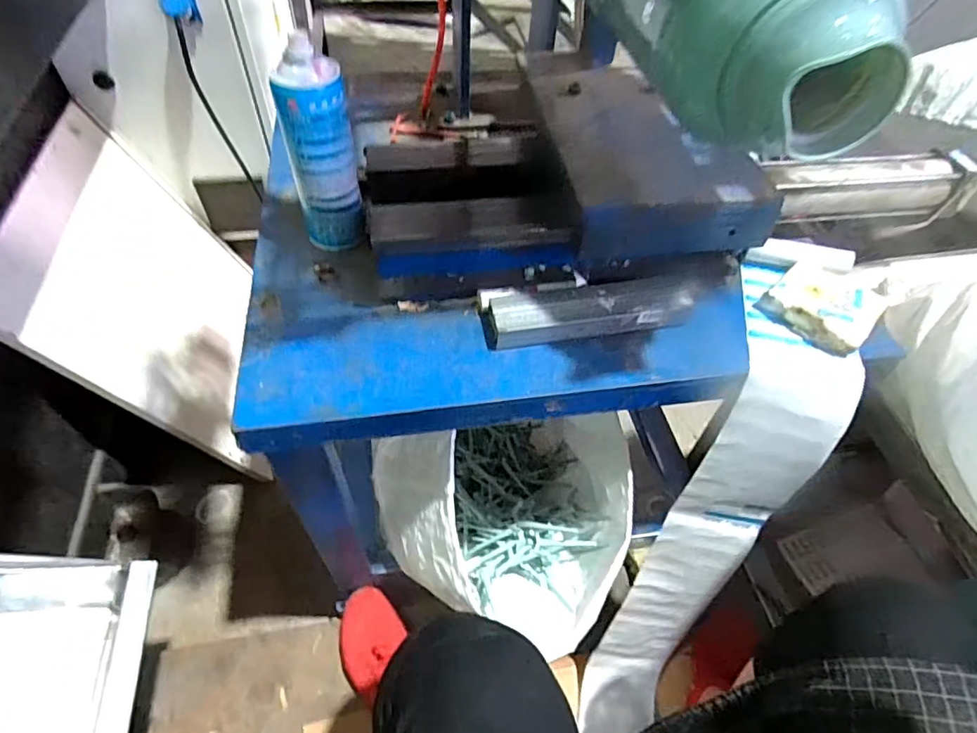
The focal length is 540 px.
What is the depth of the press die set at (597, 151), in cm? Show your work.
Edges: (368, 209), (781, 196)
Physical size ≈ 46.3 cm
Size in pixels = √((781 − 368)² + (209 − 196)²) = 413 px
Depth = focal length × physical size ÷ size in pixels = 540 × 46.3 ÷ 413 = 60.5 cm
